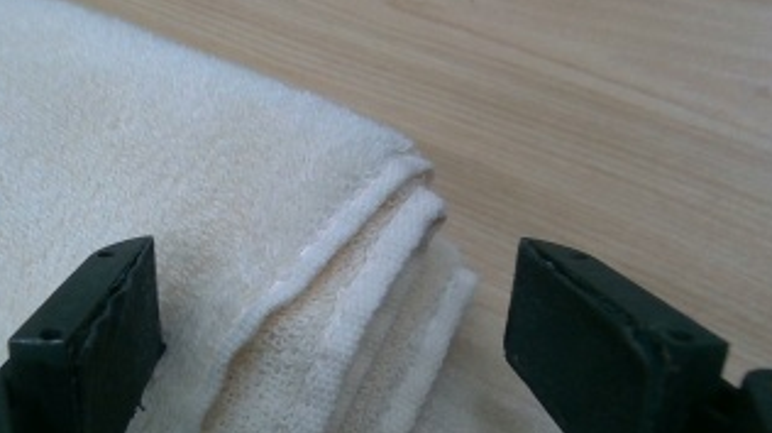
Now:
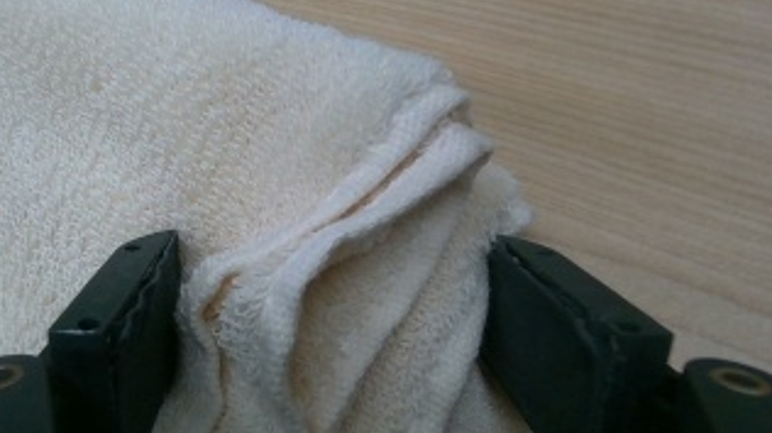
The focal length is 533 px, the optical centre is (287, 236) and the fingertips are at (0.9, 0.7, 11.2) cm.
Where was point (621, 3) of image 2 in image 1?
[551, 112]
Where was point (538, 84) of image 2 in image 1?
[481, 172]
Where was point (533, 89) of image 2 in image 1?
[477, 176]
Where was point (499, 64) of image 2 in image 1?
[449, 152]
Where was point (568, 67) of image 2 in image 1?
[506, 160]
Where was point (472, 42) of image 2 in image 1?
[428, 130]
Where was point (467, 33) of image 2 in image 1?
[426, 122]
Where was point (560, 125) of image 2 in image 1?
[497, 210]
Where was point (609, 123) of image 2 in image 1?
[536, 211]
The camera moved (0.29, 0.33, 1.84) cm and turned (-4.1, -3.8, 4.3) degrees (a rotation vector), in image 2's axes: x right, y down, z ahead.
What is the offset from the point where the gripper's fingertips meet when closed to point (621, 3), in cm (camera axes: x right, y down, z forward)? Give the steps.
In image 1: (551, 112)
Lens distortion: small
Corrected for the turn = (551, 112) rotated by (4.1, 3.8, -4.3) degrees = (591, 44)
Shift in y = 44 - 3 = 41 px
Pixels from centre = 44 - 236 = -192 px
Depth = (focal length * move down - pixels from centre * move ahead) / shift = (533 * 0.33 - (-192) * 1.84) / 41 = (175.89 - (-353.28)) / 41 = 529.17 / 41 = 12.9 cm
Right of the camera = (x - centre x) * depth / focal length = (621 - 287) * 12.9 / 533 = 8.1 cm
Down from the camera = (y - centre y) * depth / focal length = (3 - 236) * 12.9 / 533 = -5.6 cm
Offset = (right, down, depth) - fingertips = (8.1, -5.6, 12.9) - (0.9, 0.7, 11.2) = (7.2, -6.3, 1.7) cm
Between the fingers? no
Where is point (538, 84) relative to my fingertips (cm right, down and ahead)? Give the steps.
In image 1: (481, 172)
Lens distortion: small
Corrected for the turn = (481, 172) rotated by (4.1, 3.8, -4.3) degrees = (518, 114)
Shift in y = 114 - 84 = 30 px
Pixels from centre = 114 - 236 = -122 px
Depth = (focal length * move down - pixels from centre * move ahead) / shift = (533 * 0.33 - (-122) * 1.84) / 30 = (175.89 - (-224.48)) / 30 = 400.37 / 30 = 13.3 cm
Right of the camera = (x - centre x) * depth / focal length = (538 - 287) * 13.3 / 533 = 6.3 cm
Down from the camera = (y - centre y) * depth / focal length = (84 - 236) * 13.3 / 533 = -3.8 cm
Offset = (right, down, depth) - fingertips = (6.3, -3.8, 13.3) - (0.9, 0.7, 11.2) = (5.4, -4.5, 2.1) cm
Between the fingers? no
